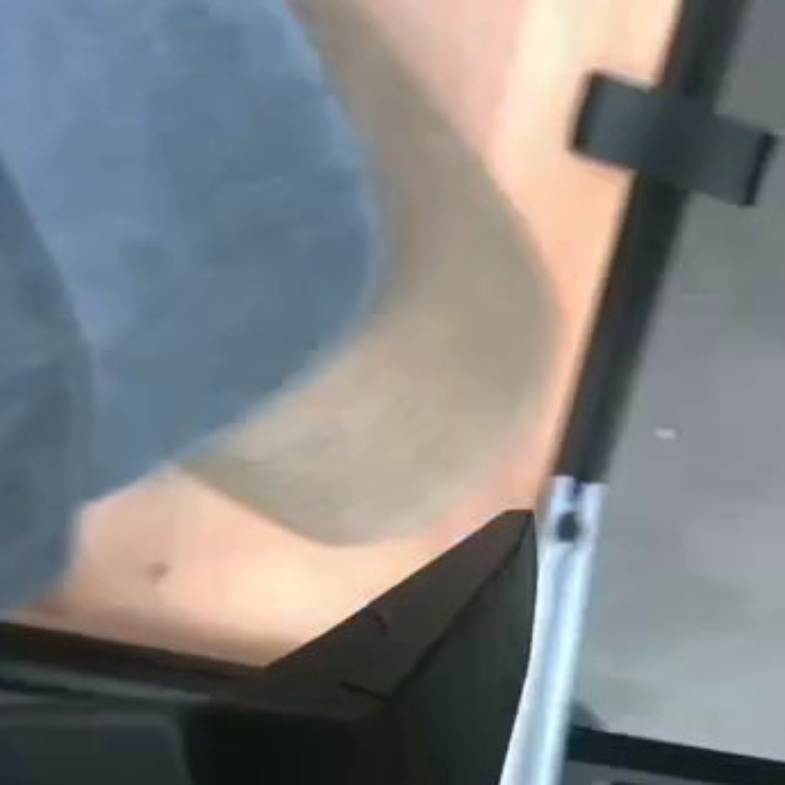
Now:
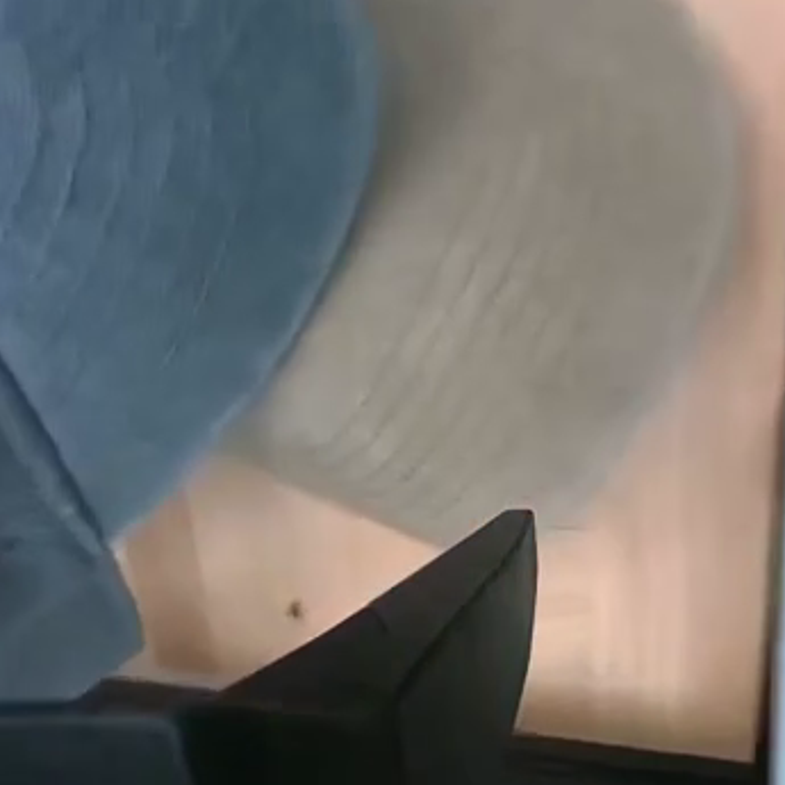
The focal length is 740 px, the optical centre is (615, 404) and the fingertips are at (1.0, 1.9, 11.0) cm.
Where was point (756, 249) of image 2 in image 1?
[549, 384]
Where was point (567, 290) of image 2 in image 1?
[446, 402]
